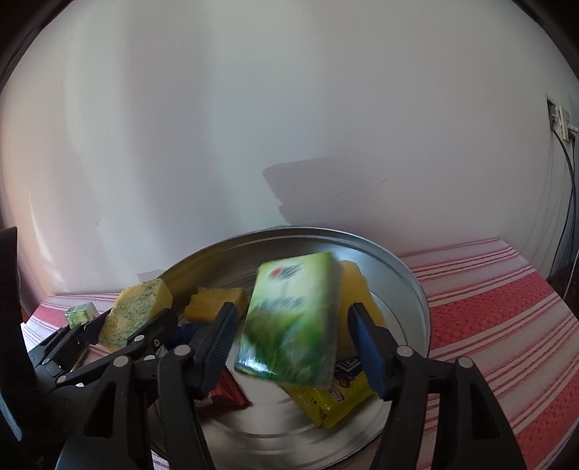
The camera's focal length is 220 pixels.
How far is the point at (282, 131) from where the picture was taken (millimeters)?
223 mm
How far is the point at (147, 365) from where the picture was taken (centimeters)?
6.5 cm
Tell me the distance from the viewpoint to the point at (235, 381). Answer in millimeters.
170 mm
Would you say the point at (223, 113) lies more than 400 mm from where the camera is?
no
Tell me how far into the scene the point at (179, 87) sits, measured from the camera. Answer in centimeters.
19.1 cm
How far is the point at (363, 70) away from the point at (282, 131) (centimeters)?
12.0 cm
